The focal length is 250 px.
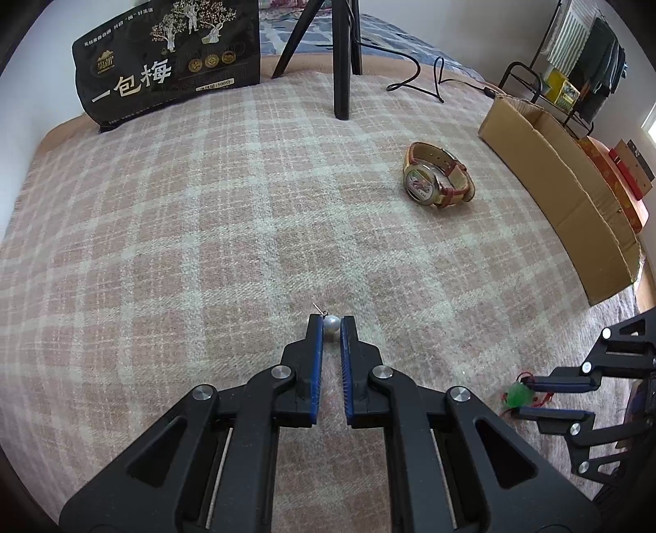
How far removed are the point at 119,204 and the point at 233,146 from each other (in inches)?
4.19

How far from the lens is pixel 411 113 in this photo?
24.1 cm

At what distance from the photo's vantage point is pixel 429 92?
274 mm

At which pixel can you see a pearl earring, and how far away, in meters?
[331, 323], 0.127 meters

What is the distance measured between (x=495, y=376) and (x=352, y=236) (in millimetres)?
129

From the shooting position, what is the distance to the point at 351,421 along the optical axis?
2.58 inches

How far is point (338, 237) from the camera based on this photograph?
15.3 cm

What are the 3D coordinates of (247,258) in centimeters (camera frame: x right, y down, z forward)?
(-4.7, 0.0, 13.9)

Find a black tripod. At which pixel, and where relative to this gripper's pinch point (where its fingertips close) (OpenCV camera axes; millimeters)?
[340, 58], offset (12, -233, 61)

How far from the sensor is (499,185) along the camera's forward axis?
203mm

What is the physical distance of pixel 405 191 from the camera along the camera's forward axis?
17.8 cm

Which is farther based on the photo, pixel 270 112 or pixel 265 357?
pixel 270 112

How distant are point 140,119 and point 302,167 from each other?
22.9cm

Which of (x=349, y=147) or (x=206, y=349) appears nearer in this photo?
(x=206, y=349)

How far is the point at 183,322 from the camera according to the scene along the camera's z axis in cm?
11.7

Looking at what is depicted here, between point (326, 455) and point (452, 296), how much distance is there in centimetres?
11.6

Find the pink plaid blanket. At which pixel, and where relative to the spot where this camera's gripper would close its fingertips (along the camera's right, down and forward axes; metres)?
(205, 230), offset (-0.077, -0.053, 0.014)

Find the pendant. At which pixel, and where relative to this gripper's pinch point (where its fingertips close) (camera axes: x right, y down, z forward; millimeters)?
[518, 396], offset (119, 52, -23)

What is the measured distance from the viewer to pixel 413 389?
69mm

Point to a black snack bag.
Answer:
(168, 58)

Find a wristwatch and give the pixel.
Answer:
(438,175)

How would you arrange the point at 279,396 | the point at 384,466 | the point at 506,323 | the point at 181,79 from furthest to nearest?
the point at 181,79 → the point at 506,323 → the point at 384,466 → the point at 279,396

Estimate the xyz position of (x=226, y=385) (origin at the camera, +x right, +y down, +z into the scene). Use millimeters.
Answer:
(-51, 62, 107)
